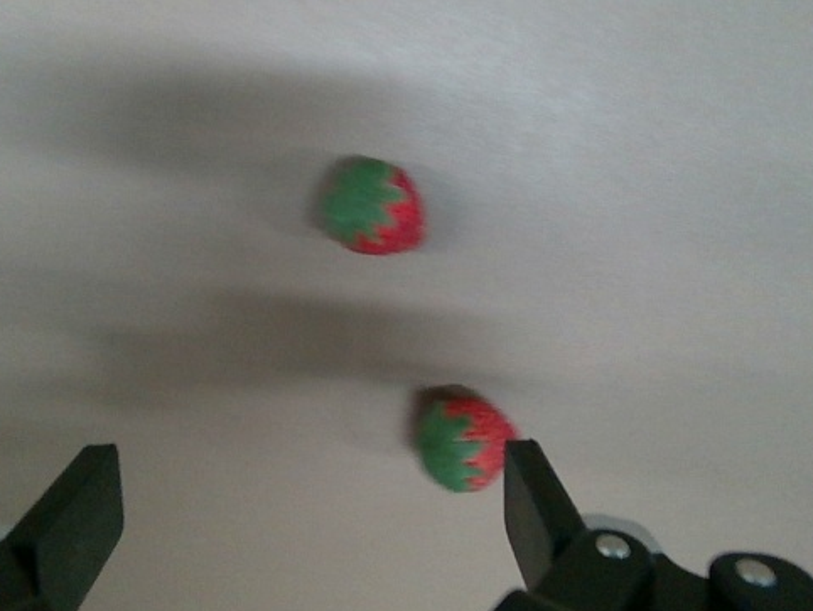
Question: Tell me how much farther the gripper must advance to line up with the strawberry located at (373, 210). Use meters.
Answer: Roughly 0.046 m.

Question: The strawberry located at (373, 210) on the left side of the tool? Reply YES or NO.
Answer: NO.

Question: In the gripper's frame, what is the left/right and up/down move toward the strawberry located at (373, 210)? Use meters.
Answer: 0.016 m right; 0.057 m up.

